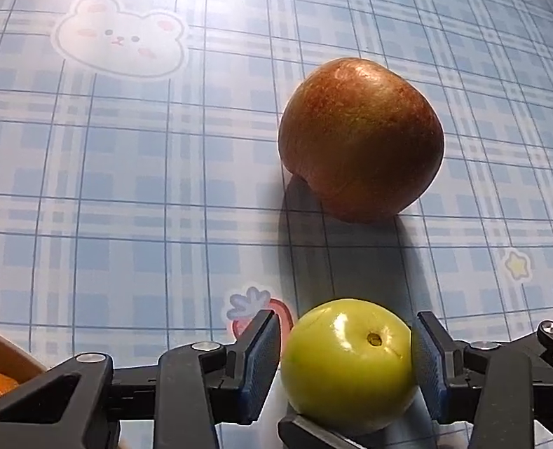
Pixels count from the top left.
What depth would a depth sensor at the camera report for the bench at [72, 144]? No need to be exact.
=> Around 8 inches.
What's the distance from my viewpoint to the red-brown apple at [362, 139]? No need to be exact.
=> About 7 inches.
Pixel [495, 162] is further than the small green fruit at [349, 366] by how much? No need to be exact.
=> 5 inches, approximately.
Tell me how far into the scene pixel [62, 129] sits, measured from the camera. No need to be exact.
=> It's 8 inches away.
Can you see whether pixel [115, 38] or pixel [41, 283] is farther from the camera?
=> Pixel [115, 38] is further.
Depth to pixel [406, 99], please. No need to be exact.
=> Close to 7 inches.
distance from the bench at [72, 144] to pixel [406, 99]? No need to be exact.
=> It comes to 5 inches.
